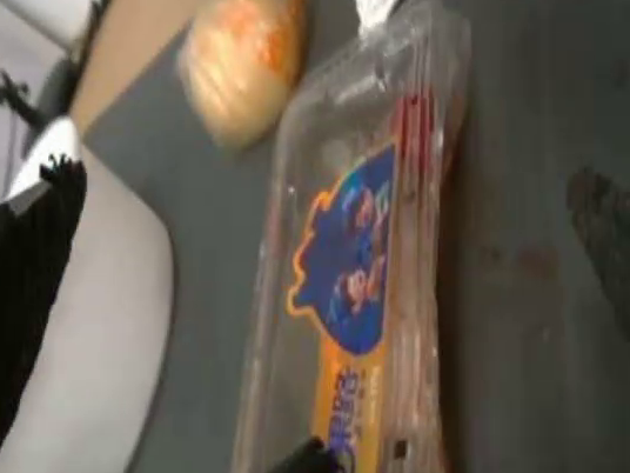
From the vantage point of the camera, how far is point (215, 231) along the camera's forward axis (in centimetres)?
38.4

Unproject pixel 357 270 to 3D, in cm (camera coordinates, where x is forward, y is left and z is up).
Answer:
(23.1, -1.7, -1.0)

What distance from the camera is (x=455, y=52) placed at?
0.254 m

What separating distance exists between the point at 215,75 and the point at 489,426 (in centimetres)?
22.0

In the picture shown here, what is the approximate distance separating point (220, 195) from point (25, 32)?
776 mm

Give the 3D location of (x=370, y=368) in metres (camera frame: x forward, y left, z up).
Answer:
(0.214, -0.020, -0.036)

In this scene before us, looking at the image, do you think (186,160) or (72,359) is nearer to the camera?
(72,359)

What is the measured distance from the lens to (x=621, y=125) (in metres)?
0.199

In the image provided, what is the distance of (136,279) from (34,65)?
31.50 inches

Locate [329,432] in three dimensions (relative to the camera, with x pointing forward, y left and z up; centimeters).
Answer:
(21.8, -0.5, -5.4)

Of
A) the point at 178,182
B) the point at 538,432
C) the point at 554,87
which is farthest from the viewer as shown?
the point at 178,182

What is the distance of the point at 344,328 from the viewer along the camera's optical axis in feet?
0.748

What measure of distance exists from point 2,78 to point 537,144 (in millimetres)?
869

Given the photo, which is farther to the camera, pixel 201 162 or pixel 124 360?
pixel 201 162

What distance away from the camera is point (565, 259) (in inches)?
7.99

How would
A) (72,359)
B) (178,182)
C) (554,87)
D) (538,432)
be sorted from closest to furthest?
(538,432) → (554,87) → (72,359) → (178,182)

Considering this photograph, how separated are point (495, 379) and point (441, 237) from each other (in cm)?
4.9

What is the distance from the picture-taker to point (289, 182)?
282mm

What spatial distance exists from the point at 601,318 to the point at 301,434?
113 mm

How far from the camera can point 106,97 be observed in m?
0.698

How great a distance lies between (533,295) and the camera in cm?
20.8

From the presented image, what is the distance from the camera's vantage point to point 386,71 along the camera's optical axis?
0.854ft
